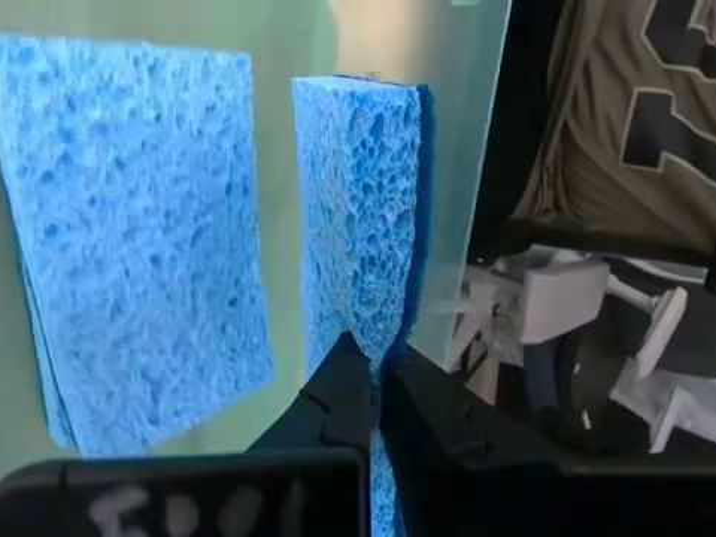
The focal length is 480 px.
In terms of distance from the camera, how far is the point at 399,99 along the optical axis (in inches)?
3.58

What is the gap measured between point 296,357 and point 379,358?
0.104 meters

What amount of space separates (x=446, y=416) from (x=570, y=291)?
0.718 metres

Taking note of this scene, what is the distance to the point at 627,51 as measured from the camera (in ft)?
1.998

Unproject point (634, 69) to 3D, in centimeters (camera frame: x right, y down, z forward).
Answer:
(34.1, -24.6, 61.0)

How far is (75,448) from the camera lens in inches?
5.09

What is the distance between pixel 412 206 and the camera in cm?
9.9

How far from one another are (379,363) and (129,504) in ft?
0.200

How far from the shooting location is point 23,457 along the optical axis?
12.5 cm

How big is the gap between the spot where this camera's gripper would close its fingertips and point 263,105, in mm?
97

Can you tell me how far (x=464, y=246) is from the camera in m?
0.169

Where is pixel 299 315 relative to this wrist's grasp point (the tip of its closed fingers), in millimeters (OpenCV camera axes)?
(-28, -2, 78)

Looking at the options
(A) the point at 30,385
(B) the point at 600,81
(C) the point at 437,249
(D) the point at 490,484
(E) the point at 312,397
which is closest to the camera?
(D) the point at 490,484

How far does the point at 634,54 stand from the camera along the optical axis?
1.989 ft

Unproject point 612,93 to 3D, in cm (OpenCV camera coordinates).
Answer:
(32.4, -22.4, 62.9)

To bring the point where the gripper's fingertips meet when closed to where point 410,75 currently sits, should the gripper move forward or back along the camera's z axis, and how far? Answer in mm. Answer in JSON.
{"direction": "forward", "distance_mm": 94}

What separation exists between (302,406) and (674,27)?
69.9 centimetres

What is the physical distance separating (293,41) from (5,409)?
0.138 m

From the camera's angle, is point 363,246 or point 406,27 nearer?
point 363,246

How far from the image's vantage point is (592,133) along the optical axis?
65.5cm

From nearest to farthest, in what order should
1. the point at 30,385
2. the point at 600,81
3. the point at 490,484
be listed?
the point at 490,484 → the point at 30,385 → the point at 600,81

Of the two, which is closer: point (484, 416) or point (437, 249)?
point (484, 416)

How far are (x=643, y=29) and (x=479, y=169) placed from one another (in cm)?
58.8

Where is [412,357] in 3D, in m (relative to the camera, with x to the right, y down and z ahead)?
(0.010, 0.017, 0.092)

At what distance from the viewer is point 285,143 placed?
167 millimetres

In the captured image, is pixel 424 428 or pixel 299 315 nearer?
pixel 424 428

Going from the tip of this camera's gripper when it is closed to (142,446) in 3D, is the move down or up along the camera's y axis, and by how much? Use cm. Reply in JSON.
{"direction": "down", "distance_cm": 2.8}
